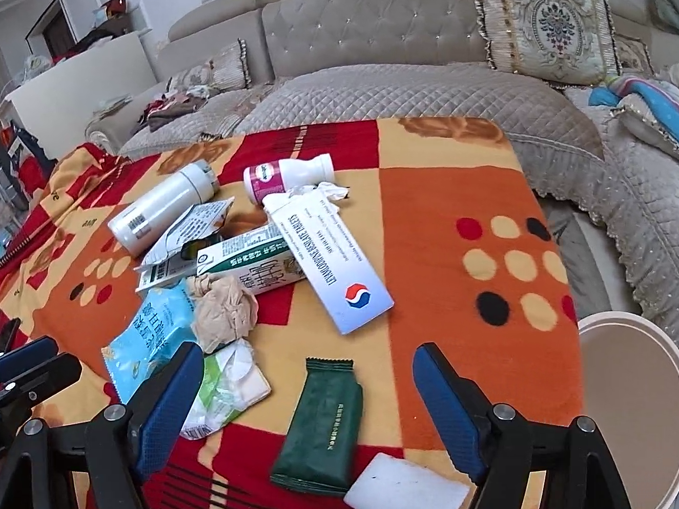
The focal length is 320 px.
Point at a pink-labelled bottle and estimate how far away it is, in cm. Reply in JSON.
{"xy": [285, 174], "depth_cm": 36.5}
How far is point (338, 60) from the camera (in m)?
1.31
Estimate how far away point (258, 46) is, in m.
1.44
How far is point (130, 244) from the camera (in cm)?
36.7
